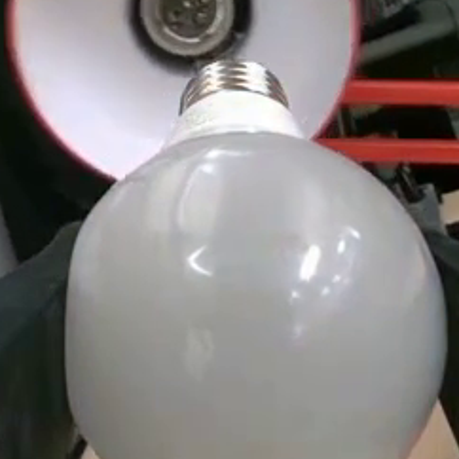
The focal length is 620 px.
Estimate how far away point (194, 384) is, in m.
0.077
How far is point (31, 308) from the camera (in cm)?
7.4
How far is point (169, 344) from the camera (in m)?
0.078
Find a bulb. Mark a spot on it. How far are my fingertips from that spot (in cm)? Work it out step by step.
Where the fingertips would meet: pixel (257, 253), depth ~ 10.9 cm
Bulb: pixel (255, 355), depth ~ 7.7 cm
Forward = object depth - fingertip depth = 7.7 - 10.9 = -3.2 cm
Right of the fingertips ~ -0.3 cm
Down from the fingertips ~ 0.7 cm
Distance = sqrt(forward**2 + right**2 + down**2) = sqrt((-3.2)**2 + (-0.3)**2 + 0.7**2) = 3.3 cm
